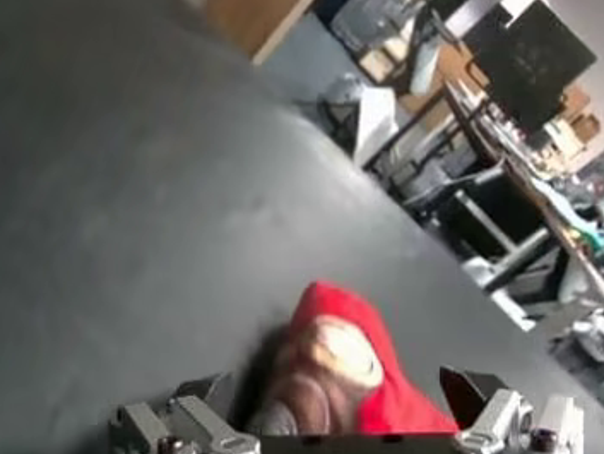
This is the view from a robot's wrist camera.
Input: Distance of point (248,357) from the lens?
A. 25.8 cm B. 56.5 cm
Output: A. 25.8 cm
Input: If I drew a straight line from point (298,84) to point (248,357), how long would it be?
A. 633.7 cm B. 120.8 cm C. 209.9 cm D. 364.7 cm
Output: D. 364.7 cm
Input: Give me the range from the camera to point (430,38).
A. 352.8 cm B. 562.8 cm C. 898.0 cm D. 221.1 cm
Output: A. 352.8 cm
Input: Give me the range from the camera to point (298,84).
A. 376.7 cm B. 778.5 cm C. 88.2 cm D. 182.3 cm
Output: A. 376.7 cm
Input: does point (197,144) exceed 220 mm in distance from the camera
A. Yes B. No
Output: A. Yes
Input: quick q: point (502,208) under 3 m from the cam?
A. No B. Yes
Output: A. No
